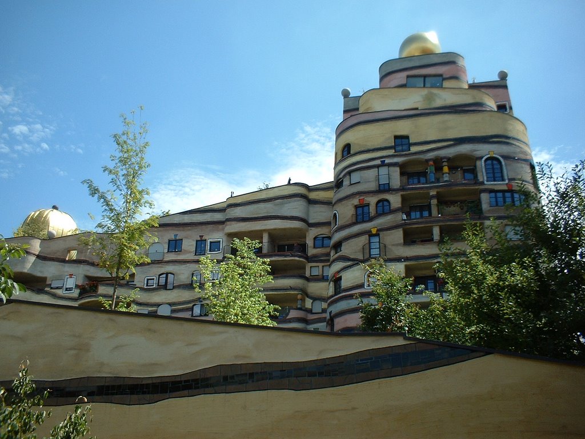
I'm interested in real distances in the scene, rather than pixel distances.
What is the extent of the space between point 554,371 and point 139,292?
88.1 feet

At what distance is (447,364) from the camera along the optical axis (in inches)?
400

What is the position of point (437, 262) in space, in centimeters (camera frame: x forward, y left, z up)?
(2623, -631, -187)

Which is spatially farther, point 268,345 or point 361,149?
point 361,149

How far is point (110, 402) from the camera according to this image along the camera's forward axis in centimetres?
1097

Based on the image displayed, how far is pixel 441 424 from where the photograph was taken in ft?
32.1

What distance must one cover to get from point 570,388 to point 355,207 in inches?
819

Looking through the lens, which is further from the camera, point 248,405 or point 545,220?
point 545,220

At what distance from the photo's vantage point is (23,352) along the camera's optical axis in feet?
38.2

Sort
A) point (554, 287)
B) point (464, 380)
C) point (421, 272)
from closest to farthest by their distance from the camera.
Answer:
point (464, 380) < point (554, 287) < point (421, 272)

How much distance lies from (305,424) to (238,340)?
6.58 feet

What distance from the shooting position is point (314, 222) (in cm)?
3438

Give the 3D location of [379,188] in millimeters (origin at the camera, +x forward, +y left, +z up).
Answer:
(30125, -4311, 1551)

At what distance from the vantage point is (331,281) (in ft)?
96.6

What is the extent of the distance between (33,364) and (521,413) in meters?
8.77

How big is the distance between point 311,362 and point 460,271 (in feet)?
24.3

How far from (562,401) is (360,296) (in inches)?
663

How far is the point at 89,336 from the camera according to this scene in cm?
1169

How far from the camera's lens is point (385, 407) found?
1006cm

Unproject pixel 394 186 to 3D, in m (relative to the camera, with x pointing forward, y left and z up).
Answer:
(29.95, -5.05, 1.63)

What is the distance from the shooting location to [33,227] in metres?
41.9

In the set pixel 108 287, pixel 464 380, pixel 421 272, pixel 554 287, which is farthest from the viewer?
pixel 108 287
